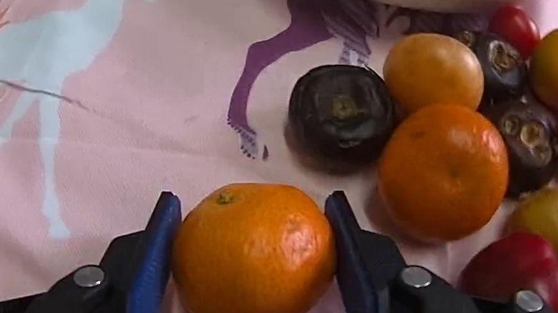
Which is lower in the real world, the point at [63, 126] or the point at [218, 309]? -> point at [63, 126]
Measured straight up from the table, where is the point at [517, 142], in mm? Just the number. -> 21
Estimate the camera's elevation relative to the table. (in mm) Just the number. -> 129
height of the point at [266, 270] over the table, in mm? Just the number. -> 34
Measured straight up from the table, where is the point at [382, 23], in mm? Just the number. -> 0
